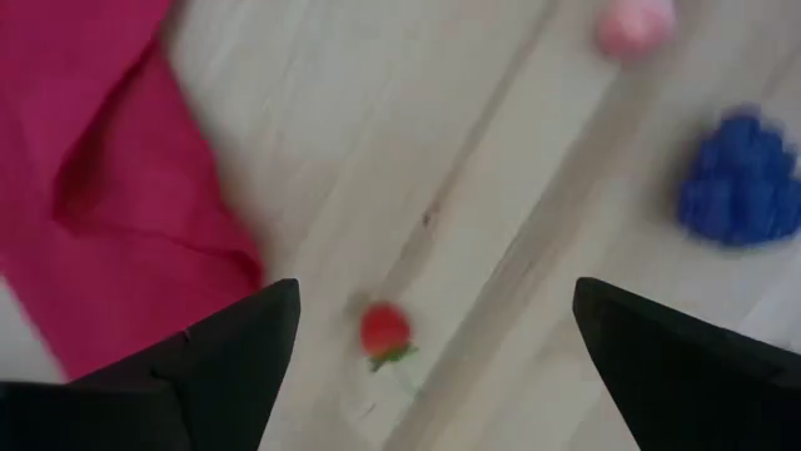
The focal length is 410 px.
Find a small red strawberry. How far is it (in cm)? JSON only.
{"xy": [384, 331], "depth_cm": 20.1}
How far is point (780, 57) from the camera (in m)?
0.195
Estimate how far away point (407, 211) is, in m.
0.204
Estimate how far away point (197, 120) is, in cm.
19.0
